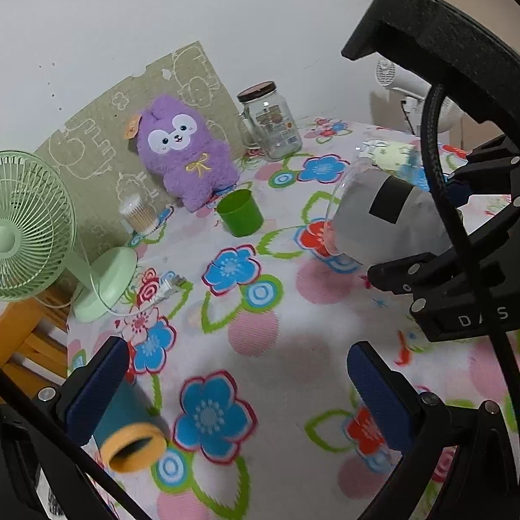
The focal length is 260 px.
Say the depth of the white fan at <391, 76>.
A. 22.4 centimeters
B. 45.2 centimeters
B
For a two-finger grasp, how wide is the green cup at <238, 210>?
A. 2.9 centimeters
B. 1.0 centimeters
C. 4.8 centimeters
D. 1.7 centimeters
C
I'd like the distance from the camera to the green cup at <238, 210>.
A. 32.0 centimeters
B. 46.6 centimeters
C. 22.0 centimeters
A
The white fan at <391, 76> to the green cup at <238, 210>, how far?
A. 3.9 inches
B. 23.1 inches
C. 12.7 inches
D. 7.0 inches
B
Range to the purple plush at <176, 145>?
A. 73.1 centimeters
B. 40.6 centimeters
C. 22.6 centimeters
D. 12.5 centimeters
B
